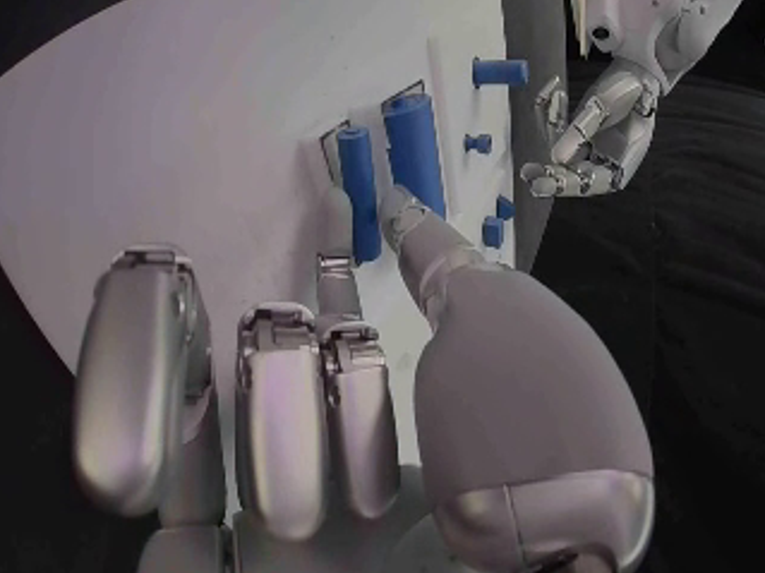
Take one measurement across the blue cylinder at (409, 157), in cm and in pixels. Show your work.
Real span ≈ 2.4 cm
Endpoints: (389, 160), (437, 154)
Span in pixels = sqrt((437 - 389)^2 + (160 - 154)^2) = 48 px
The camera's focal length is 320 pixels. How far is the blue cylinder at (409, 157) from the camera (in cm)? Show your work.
Distance from the camera = focal length * real span / span in pixels = 320 * 2.4 / 48 = 16.0 cm
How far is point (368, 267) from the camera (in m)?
0.183
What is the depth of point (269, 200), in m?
0.126
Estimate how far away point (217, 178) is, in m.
0.106
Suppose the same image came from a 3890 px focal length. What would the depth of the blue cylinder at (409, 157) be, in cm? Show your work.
Distance from the camera = focal length * real span / span in pixels = 3890 * 2.4 / 48 = 194.5 cm
